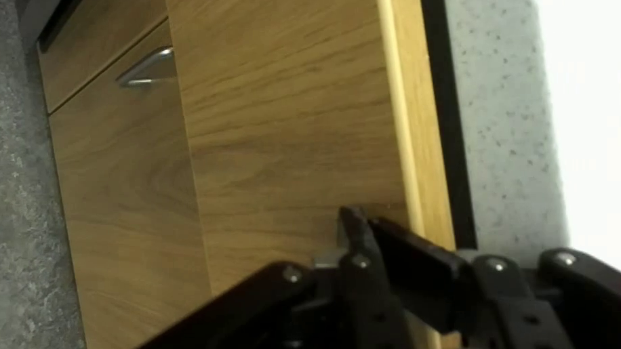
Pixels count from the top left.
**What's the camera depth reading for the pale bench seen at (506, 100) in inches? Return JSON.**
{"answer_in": 5.8}

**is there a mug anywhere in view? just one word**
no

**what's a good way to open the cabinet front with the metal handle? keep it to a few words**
grip the handle and pull gently

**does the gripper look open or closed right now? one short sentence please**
the gripper looks closed.

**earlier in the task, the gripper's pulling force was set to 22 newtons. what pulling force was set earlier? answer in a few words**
22 newtons

